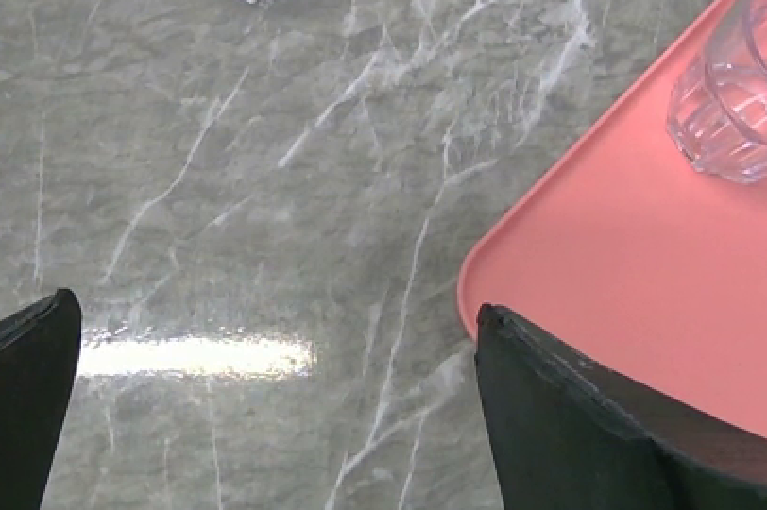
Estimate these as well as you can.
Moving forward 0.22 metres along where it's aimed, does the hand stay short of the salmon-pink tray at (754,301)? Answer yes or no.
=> No.
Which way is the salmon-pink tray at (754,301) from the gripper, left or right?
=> right
